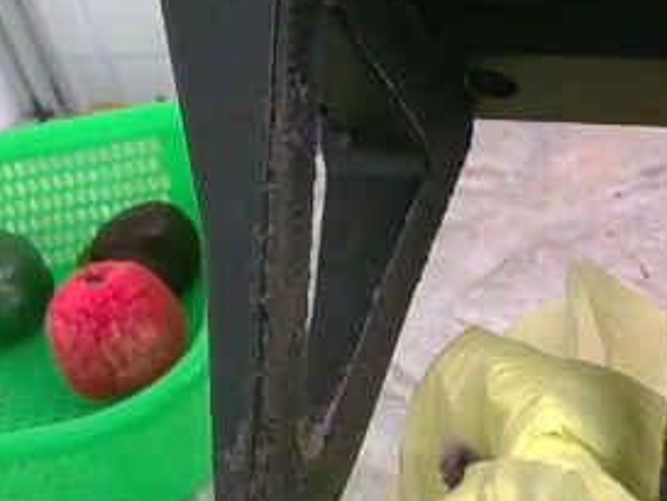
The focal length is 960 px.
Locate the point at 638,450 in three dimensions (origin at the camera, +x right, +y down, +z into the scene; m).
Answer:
(0.030, 0.020, 0.094)

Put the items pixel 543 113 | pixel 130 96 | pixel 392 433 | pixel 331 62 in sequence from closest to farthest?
1. pixel 331 62
2. pixel 543 113
3. pixel 392 433
4. pixel 130 96

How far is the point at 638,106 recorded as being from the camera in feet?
0.451

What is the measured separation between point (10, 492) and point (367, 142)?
0.352 meters

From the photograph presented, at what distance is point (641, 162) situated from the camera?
0.608m

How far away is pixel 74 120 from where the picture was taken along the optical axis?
1.949 ft

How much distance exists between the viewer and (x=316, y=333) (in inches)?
4.85

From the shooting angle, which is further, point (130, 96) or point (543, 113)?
point (130, 96)

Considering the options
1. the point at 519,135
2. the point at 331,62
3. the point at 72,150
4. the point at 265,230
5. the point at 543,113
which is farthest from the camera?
the point at 519,135

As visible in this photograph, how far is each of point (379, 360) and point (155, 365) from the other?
40.3 centimetres

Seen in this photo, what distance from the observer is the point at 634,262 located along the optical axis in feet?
1.749

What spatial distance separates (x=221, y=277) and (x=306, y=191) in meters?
0.013

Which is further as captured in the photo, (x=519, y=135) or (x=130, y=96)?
(x=130, y=96)

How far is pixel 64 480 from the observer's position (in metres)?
0.434

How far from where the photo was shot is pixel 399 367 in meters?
0.513

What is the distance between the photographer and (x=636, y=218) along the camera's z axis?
564mm

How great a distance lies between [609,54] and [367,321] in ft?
0.160

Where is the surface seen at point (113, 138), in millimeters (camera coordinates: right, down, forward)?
(-128, -68, 598)

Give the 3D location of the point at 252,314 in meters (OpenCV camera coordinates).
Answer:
(-0.008, 0.006, 0.098)

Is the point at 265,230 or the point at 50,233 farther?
the point at 50,233

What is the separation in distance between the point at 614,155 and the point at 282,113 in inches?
21.94

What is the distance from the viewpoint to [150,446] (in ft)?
1.401
